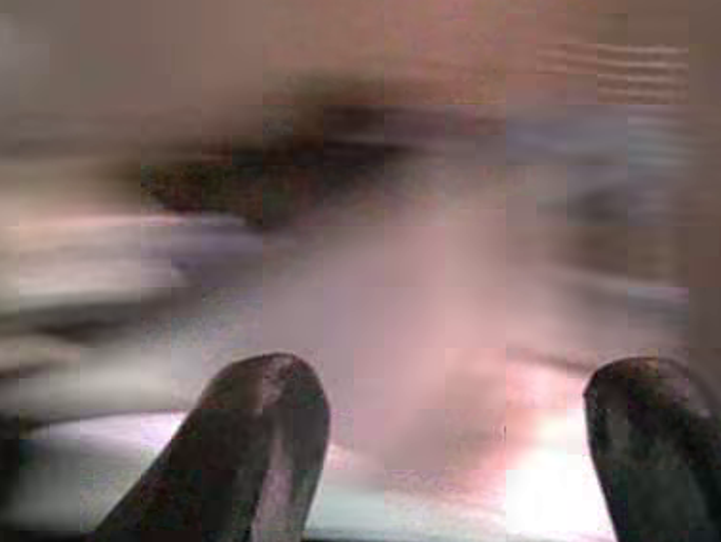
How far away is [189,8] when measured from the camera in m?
0.93

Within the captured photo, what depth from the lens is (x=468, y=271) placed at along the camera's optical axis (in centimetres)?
86.4

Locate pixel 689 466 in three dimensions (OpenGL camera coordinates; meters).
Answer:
(0.033, -0.019, -0.074)

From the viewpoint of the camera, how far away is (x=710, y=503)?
69mm

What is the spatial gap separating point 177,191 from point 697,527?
945 mm

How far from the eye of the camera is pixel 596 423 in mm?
99

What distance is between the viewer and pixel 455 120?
853mm

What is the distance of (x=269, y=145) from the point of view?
0.94 metres

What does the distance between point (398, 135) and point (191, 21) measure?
11.45 inches

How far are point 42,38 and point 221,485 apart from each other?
985mm

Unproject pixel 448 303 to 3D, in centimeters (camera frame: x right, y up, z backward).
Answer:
(9.9, -3.7, -86.1)

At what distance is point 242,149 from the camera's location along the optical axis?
37.52 inches

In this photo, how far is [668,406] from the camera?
8.1cm

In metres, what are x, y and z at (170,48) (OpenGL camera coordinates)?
(-0.224, 0.263, -0.942)

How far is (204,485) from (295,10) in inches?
35.26

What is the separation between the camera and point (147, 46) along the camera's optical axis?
941 mm

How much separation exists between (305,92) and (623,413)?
86.1cm
